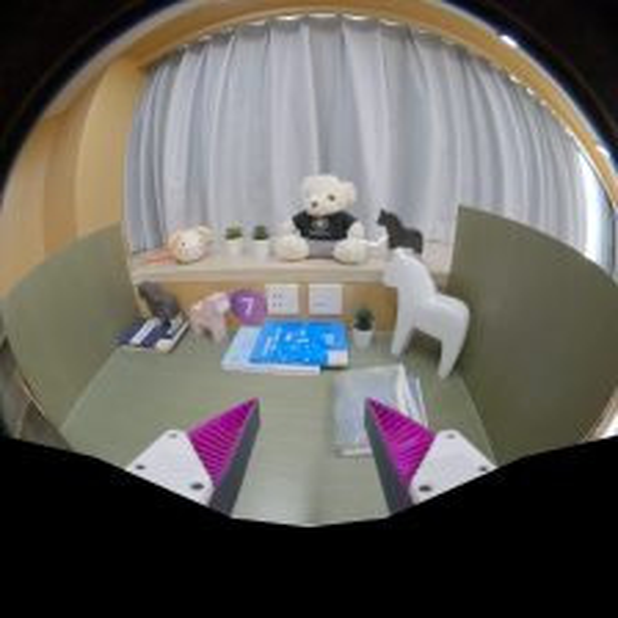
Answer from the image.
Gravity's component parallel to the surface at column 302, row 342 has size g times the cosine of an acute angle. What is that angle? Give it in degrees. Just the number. 89
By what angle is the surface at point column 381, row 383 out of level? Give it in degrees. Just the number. 33
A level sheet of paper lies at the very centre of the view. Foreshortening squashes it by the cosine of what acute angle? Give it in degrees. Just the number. 61
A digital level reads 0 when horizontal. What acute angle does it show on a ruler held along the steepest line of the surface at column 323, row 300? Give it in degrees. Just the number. 89
